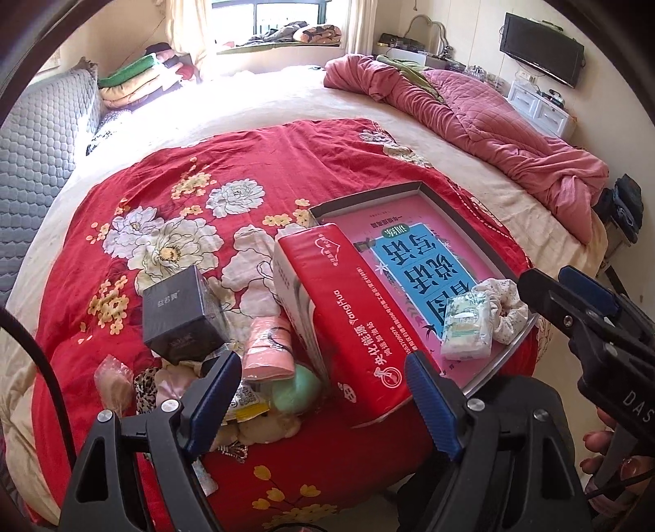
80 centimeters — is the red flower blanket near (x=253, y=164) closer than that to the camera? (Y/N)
Y
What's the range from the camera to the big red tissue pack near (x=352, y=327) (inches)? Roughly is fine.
7 inches
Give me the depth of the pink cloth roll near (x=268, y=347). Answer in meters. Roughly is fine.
0.20 meters
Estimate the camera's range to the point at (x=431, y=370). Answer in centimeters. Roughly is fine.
9 centimeters
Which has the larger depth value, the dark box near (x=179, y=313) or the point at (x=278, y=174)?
the point at (x=278, y=174)
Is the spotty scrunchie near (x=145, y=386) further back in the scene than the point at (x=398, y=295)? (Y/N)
N
